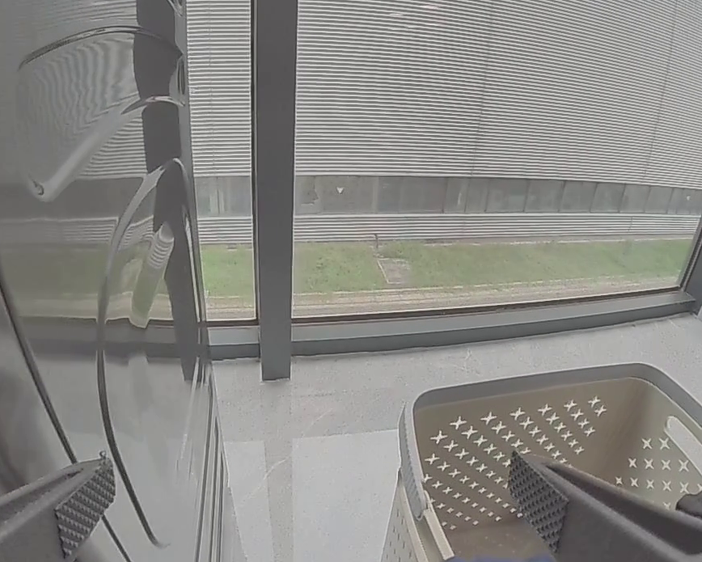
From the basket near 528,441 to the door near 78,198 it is 56.6 cm.
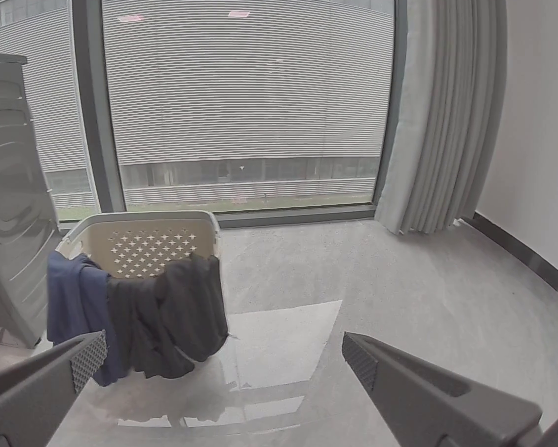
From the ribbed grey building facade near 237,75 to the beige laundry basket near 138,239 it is 83.4 cm.
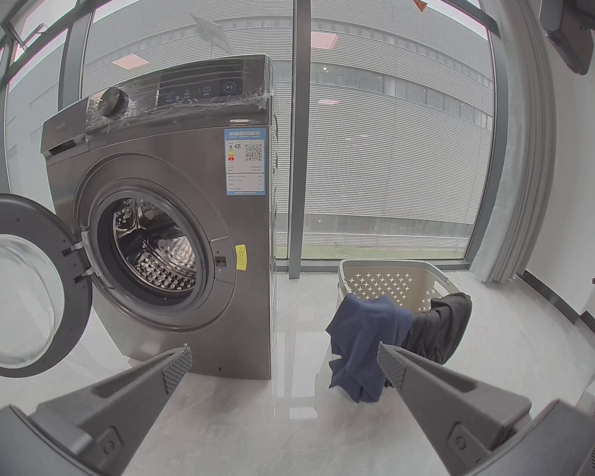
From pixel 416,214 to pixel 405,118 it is 61.1 cm.
